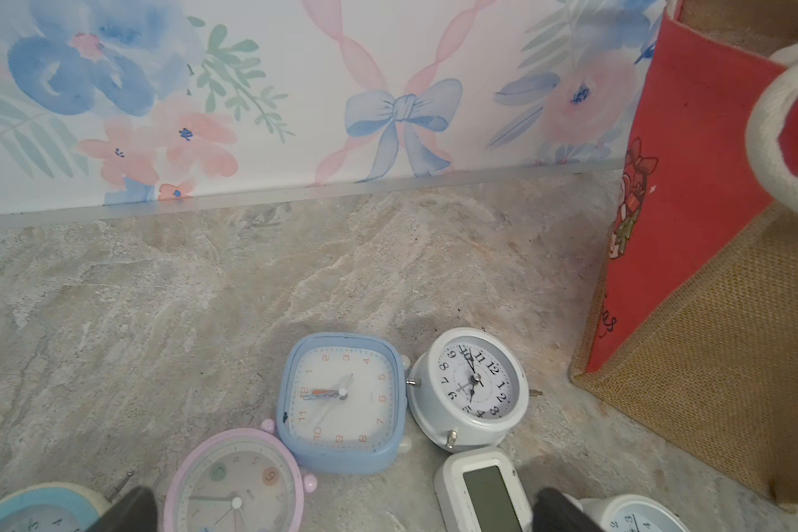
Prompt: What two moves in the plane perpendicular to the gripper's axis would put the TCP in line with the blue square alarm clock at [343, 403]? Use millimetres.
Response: Left: 6 mm, down: 114 mm.

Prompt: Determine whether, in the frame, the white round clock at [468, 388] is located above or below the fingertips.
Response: Above.

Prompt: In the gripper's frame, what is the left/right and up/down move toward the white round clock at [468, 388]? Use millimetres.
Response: Right: 89 mm, down: 120 mm.

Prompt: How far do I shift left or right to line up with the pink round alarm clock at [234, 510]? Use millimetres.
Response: Left: 74 mm.

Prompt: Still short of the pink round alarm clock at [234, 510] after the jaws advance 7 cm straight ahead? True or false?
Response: True.

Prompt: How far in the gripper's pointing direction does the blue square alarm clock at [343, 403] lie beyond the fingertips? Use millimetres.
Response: Approximately 152 mm.

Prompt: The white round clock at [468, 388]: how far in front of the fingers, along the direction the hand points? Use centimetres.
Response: Approximately 17.4 cm.

